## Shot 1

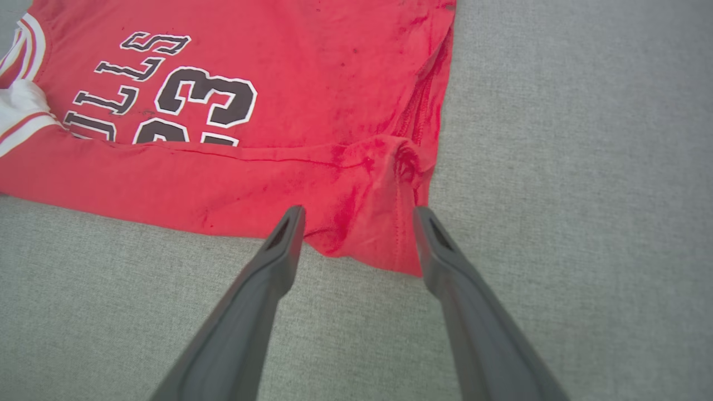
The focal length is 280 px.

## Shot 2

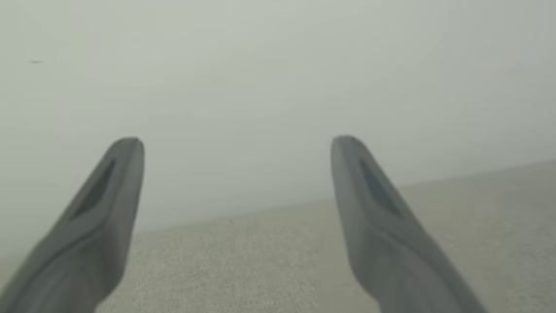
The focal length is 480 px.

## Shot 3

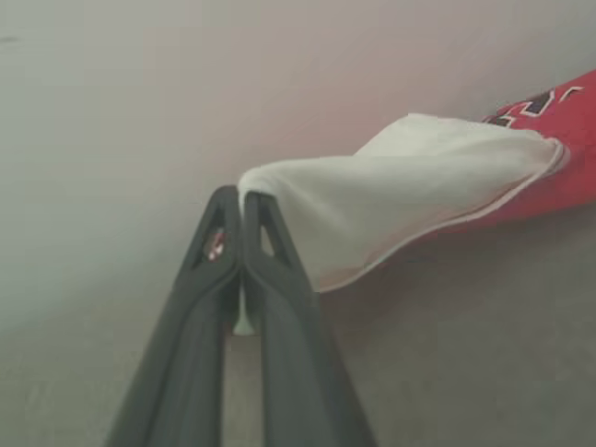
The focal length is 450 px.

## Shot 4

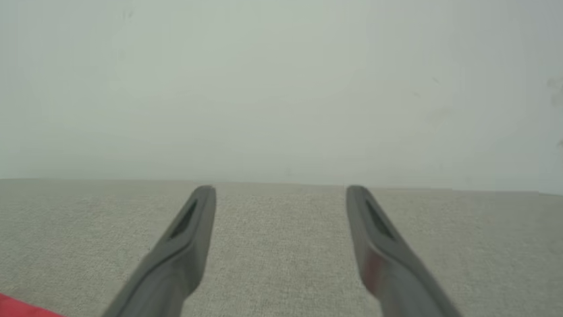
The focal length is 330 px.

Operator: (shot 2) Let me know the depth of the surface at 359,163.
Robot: 0.092 m
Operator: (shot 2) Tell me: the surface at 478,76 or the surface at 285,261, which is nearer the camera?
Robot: The surface at 285,261
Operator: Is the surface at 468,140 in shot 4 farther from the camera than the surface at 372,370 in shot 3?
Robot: Yes
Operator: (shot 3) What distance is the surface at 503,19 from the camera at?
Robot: 0.427 m
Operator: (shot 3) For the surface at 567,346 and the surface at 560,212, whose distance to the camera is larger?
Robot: The surface at 560,212
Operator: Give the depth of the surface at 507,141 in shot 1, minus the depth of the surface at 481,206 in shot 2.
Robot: -0.282 m
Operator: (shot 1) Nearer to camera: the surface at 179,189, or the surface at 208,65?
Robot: The surface at 179,189
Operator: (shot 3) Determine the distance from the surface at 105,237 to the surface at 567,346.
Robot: 0.382 m
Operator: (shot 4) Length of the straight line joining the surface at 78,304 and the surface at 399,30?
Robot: 0.544 m
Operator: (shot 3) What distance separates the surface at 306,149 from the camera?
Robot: 0.443 m
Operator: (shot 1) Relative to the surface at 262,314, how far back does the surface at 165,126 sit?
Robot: 0.132 m
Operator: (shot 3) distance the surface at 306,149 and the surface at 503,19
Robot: 0.226 m
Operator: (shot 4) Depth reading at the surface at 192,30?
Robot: 0.573 m
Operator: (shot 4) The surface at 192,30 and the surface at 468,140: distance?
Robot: 0.509 m
